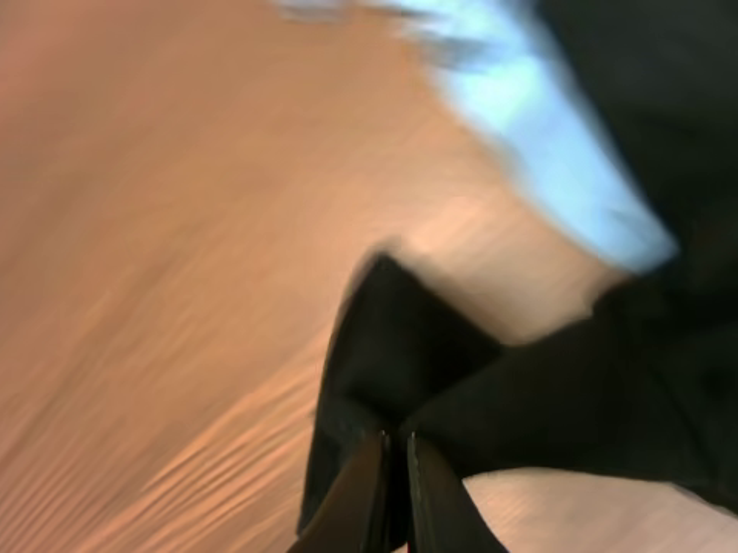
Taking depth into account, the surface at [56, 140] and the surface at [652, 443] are 0.461 meters apart.
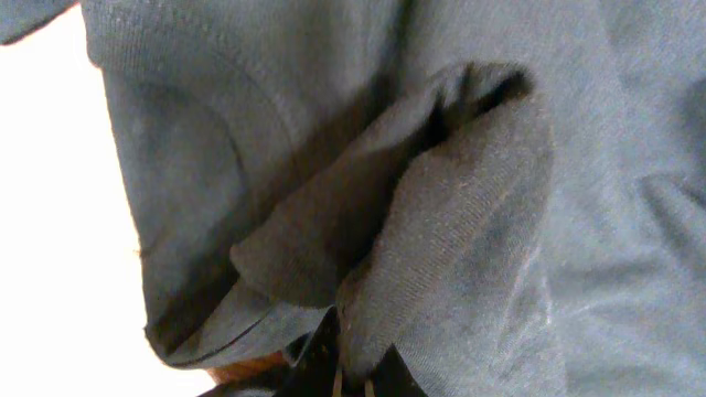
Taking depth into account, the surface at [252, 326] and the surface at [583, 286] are 0.155 meters apart.
